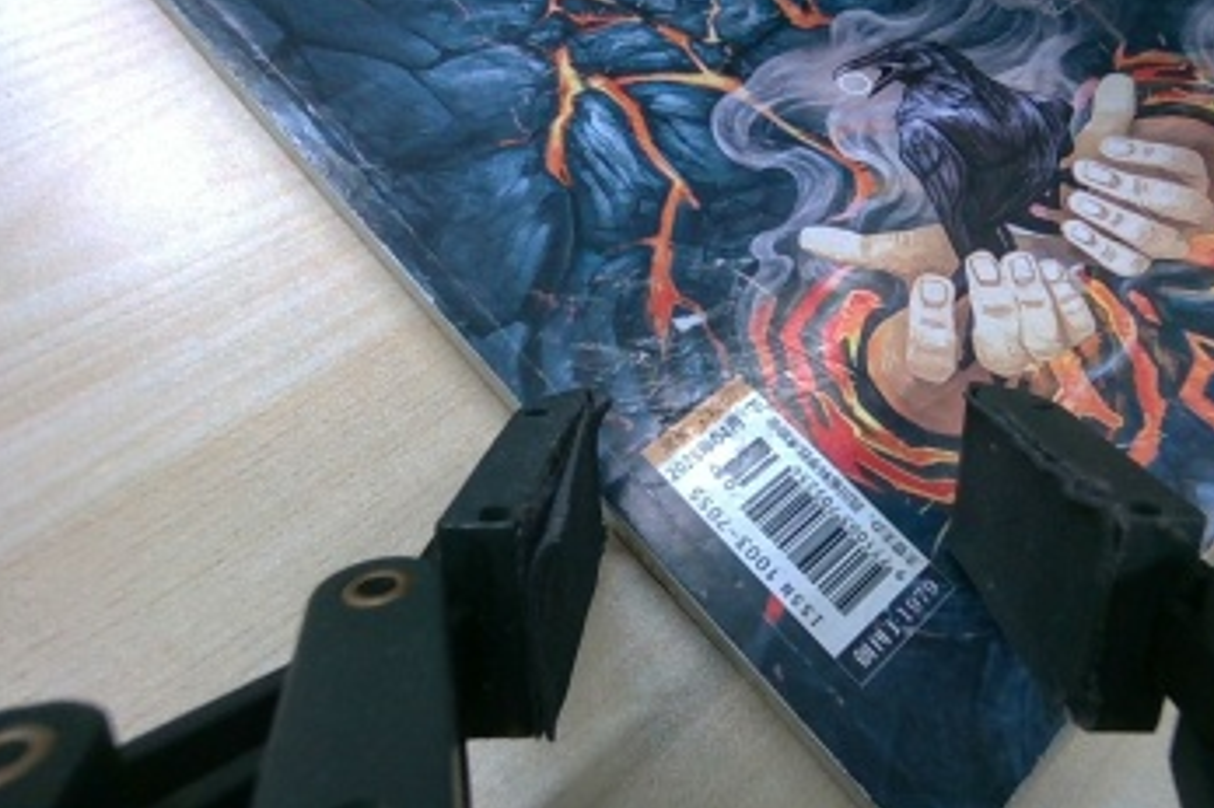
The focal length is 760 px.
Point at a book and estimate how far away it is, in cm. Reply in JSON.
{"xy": [690, 183], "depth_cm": 13.2}
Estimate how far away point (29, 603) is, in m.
0.106
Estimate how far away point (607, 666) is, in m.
0.106
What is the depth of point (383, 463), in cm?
11.9
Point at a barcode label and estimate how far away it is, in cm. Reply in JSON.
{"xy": [785, 508], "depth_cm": 9.7}
